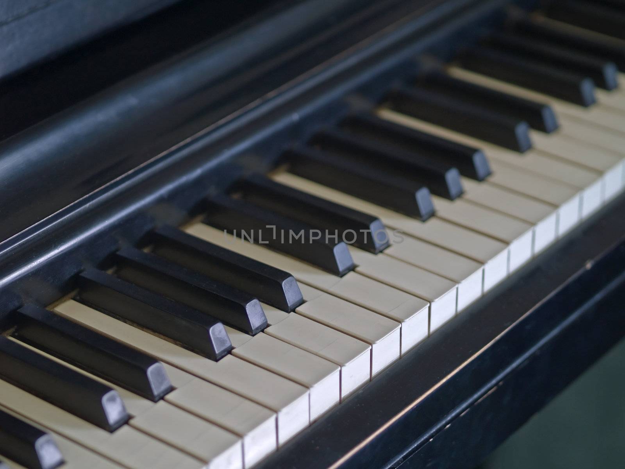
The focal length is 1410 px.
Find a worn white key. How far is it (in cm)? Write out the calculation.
Position in the image: (209, 369)
Edge pixels: (61, 304), (308, 412)
Size in pixels = √((308 - 61)² + (412 - 304)²) = 270 px
Real size ≈ 13.0 cm
Depth = focal length × real size / size in pixels = 1410 × 13.0 / 270 = 67.9 cm
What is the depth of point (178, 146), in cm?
77.7
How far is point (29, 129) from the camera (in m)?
0.728
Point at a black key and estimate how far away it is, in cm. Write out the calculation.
Position in the image: (92, 352)
Edge pixels: (16, 315), (171, 388)
Size in pixels = √((171 - 16)² + (388 - 315)²) = 171 px
Real size ≈ 8.3 cm
Depth = focal length × real size / size in pixels = 1410 × 8.3 / 171 = 68.4 cm
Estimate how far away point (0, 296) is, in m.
0.698
